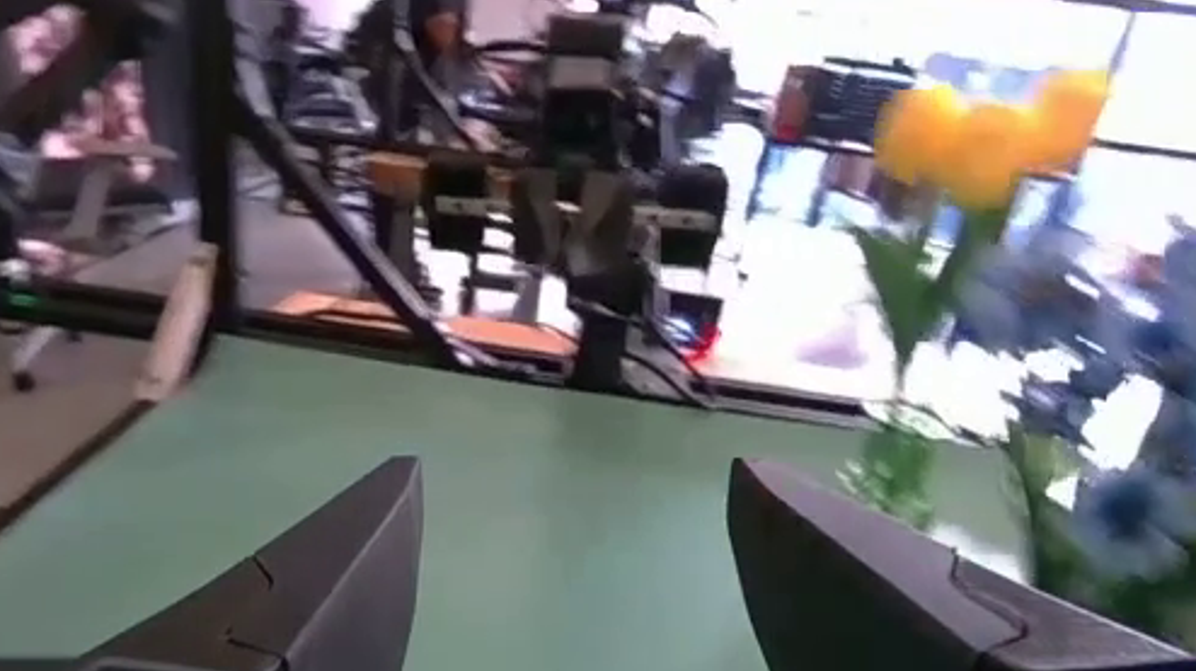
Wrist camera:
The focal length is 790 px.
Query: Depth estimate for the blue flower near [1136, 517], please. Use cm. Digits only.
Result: 20.8
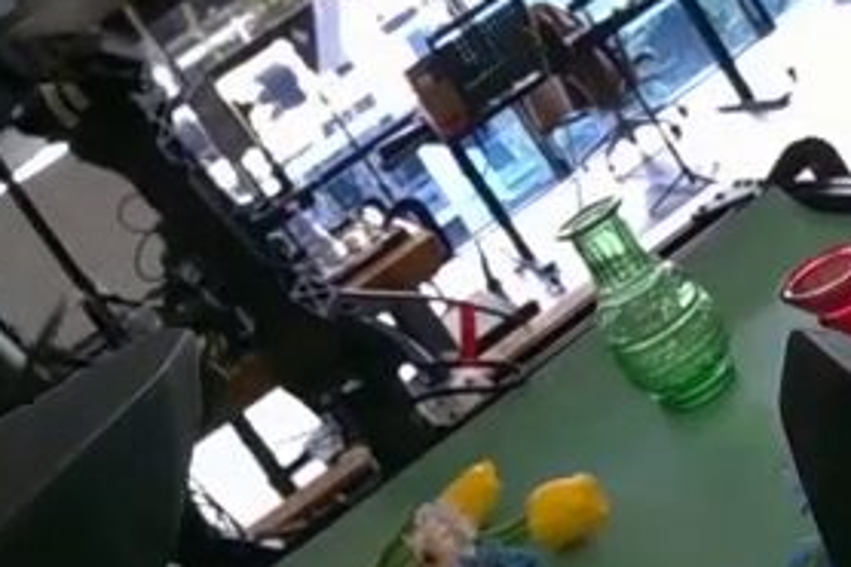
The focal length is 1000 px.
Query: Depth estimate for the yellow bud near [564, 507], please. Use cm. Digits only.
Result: 54.8
